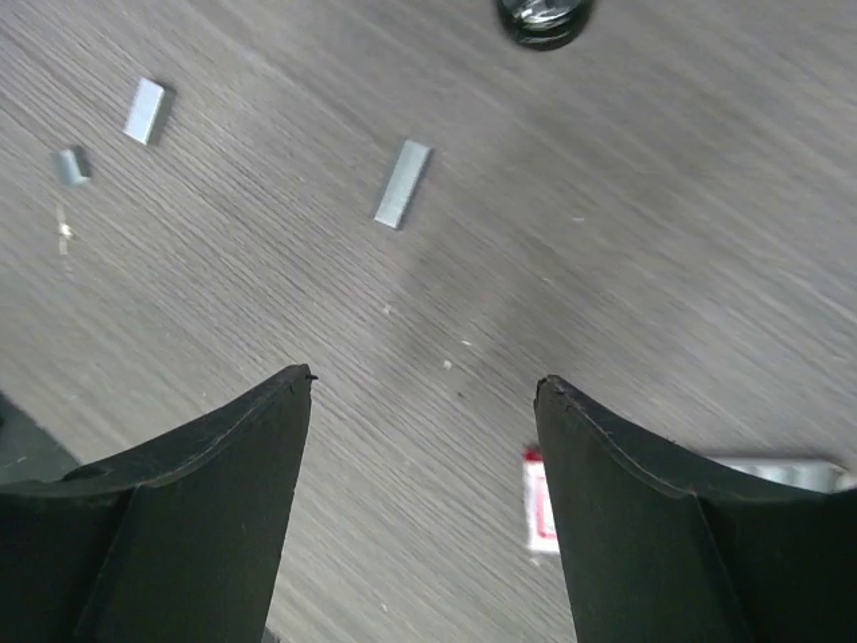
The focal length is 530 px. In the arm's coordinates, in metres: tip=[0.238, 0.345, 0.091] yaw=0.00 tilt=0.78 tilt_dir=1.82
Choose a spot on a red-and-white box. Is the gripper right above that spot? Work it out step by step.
Red-and-white box: pixel (542, 541)
Spot straight below the gripper: (465, 344)
Gap right in the picture ≈ 0.035 m
Gap up in the picture ≈ -0.079 m
Picture right, in the arm's axes = (cos(yaw), sin(yaw)) = (cos(0.00), sin(0.00)) = (1.000, 0.000)
Picture up, in the arm's axes = (-sin(yaw), cos(yaw)) = (0.000, 1.000)
Move = gap right × picture right + gap up × picture up = 0.035 × (1.000, 0.000) + (-0.079) × (0.000, 1.000) = (0.035, -0.079) m
Target = tip + move = (0.238, 0.345) + (0.035, -0.079) = (0.273, 0.266) m
Distance to move = √(0.035² + (-0.079)²) = 0.086 m
Lined up (within 0.02 m)? 0.086 ≥ 0.02, so no
